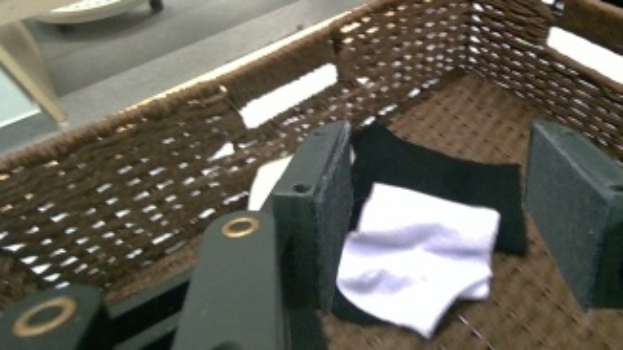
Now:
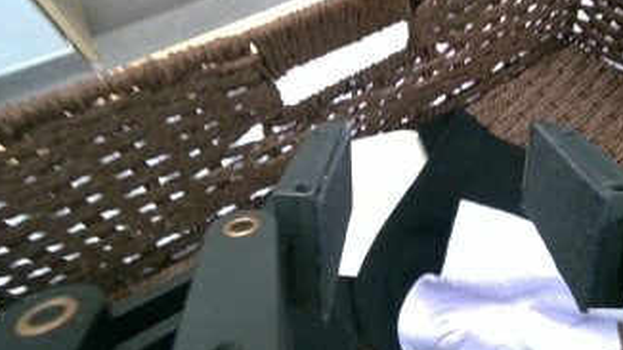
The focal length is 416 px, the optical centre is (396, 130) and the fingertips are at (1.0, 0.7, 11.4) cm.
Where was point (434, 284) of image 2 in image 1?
[357, 238]
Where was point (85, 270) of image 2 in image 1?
[101, 260]
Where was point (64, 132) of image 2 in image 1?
[96, 151]
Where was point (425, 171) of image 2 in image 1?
[351, 166]
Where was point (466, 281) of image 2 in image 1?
[376, 232]
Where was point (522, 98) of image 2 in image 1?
[432, 114]
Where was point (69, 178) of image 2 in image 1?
[97, 185]
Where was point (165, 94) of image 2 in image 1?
[163, 123]
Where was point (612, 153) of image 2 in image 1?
[498, 150]
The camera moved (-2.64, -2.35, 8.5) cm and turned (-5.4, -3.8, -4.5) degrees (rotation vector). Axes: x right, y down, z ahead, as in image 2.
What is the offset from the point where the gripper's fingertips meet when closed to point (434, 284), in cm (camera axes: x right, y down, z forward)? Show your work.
Same point in image 1: (357, 238)
Lens distortion: small
Without the rotation = (357, 238) rotated by (5.4, 3.8, 4.5) degrees = (379, 194)
Shift in y = 194 − 284 = -90 px
Pixels from centre = 194 − 130 = 64 px
Depth = (focal length × move down − pixels from centre × move ahead) ÷ shift = (416 × (-2.35) − 64 × 8.5) ÷ (-90) = (-977.6 − 544) ÷ (-90) = -1521.6 ÷ (-90) = 16.9 cm
Right of the camera = (x − centre x) × depth ÷ focal length = (434 − 396) × 16.9 ÷ 416 = 1.5 cm
Down from the camera = (y − centre y) × depth ÷ focal length = (284 − 130) × 16.9 ÷ 416 = 6.3 cm
From the fingertips = (right, down, depth) − fingertips = (1.5, 6.3, 16.9) − (1.0, 0.7, 11.4) = (0.5, 5.6, 5.5) cm
Between the fingers? no
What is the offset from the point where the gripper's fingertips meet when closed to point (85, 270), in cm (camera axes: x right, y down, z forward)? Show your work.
Same point in image 1: (101, 260)
Lens distortion: small
Without the rotation = (101, 260) rotated by (5.4, 3.8, 4.5) degrees = (139, 193)
Shift in y = 193 − 270 = -77 px
Pixels from centre = 193 − 130 = 63 px
Depth = (focal length × move down − pixels from centre × move ahead) ÷ shift = (416 × (-2.35) − 63 × 8.5) ÷ (-77) = (-977.6 − 535.5) ÷ (-77) = -1513.1 ÷ (-77) = 19.7 cm
Right of the camera ≈ -14.9 cm
Down from the camera ≈ 6.7 cm
From the fingertips = (right, down, depth) − fingertips = (-14.9, 6.7, 19.7) − (1.0, 0.7, 11.4) = (-15.9, 6.0, 8.3) cm
Between the fingers? no
